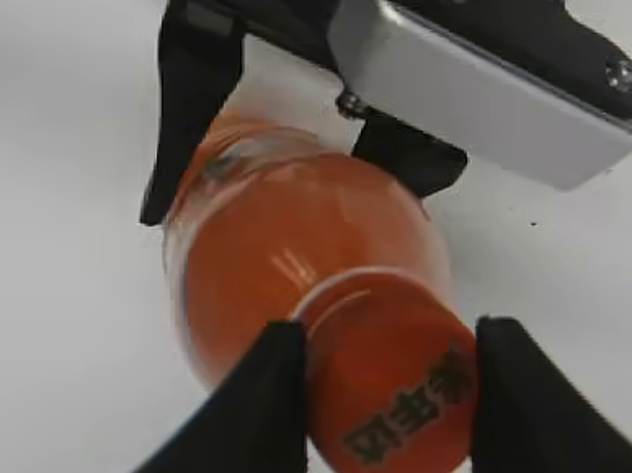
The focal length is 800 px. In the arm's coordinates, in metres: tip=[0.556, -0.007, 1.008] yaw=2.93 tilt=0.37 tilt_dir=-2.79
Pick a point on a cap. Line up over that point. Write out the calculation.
Cap: pixel (397, 403)
Going straight down, the gripper lands at: (392, 387)
Error right in the image ~ -0.003 m
Error up in the image ~ 0.003 m
Image right, in the arm's axes = (cos(yaw), sin(yaw)) = (cos(2.93), sin(2.93)) = (-0.978, 0.210)
Image up, in the arm's axes = (-sin(yaw), cos(yaw)) = (-0.210, -0.978)
Move = error right * image right + error up * image up = -0.003 * (-0.978, 0.210) + 0.003 * (-0.210, -0.978) = (0.002, -0.004) m
New position = tip + move = (0.556, -0.007) + (0.002, -0.004) = (0.558, -0.011) m
Length of the move = sqrt(0.002**2 + (-0.004)**2) = 0.004 m
Lined up before the move (within 0.02 m)? 0.004 < 0.02, so yes
